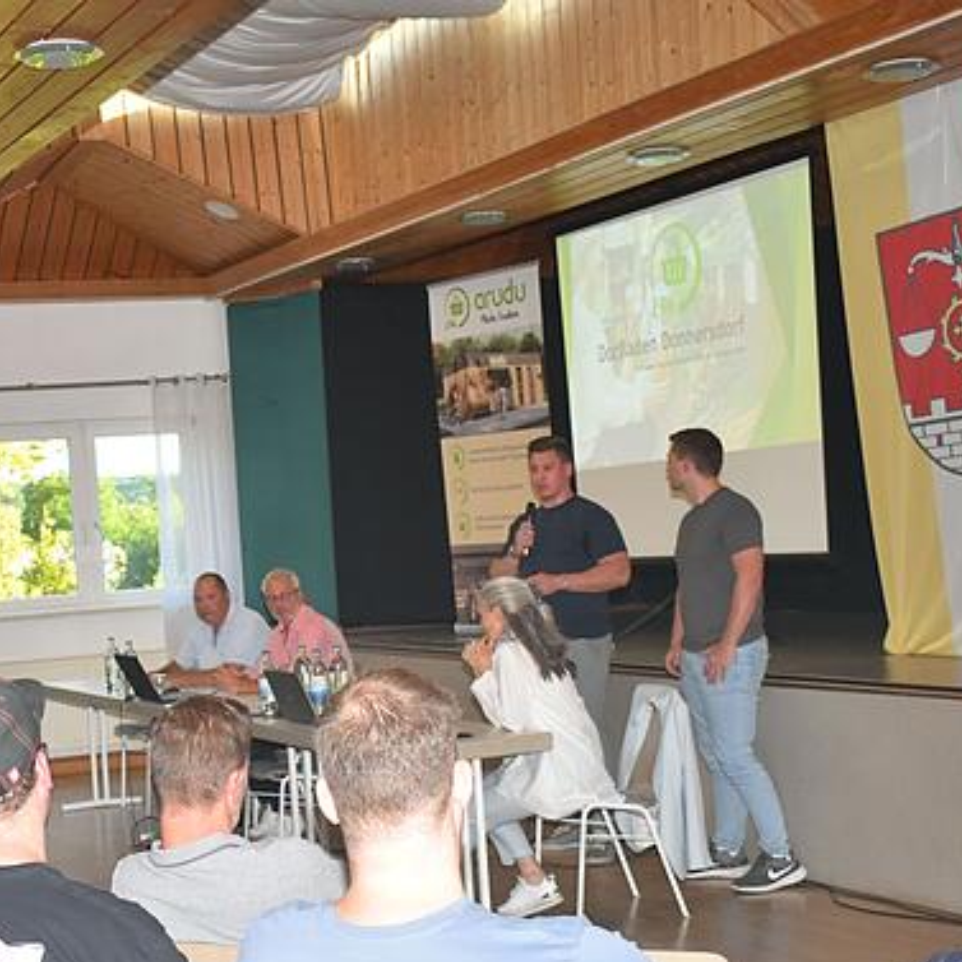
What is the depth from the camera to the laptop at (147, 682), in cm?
846.1
